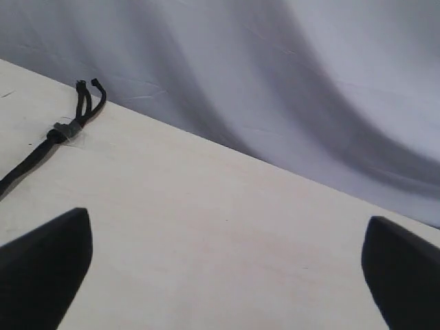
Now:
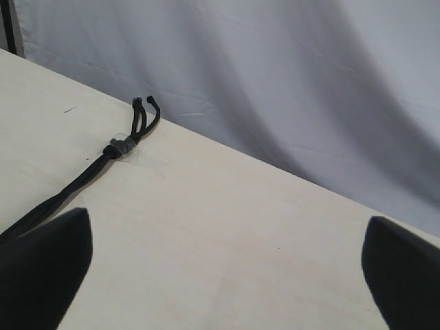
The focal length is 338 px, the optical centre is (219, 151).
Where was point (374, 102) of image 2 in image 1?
[312, 83]
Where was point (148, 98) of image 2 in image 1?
[93, 81]
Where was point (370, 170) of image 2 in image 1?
[310, 146]
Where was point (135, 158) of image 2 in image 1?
[81, 142]
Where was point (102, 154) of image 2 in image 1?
[45, 139]
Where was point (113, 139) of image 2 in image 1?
[57, 123]
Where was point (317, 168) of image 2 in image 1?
[264, 146]
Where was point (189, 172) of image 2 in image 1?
[138, 153]
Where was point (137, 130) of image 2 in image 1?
[82, 114]
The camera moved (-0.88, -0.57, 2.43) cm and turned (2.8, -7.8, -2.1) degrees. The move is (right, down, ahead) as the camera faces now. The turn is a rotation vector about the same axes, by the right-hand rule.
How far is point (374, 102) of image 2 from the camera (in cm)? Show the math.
Match in image 1: (312, 83)
Lens distortion: small
With the camera's turn undone = (312, 83) rotated by (-2.8, 7.8, 2.1) degrees = (365, 102)
Disparity in x = 365 - 374 = -9 px, too small to triangulate
Depth by eye ≈ 79.9 cm
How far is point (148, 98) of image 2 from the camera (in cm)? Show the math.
Match in image 1: (93, 81)
Lens distortion: small
With the camera's turn undone = (93, 81) rotated by (-2.8, 7.8, 2.1) degrees = (146, 97)
Disparity in x = 146 - 148 = -2 px, too small to triangulate
Depth by eye ≈ 67.0 cm
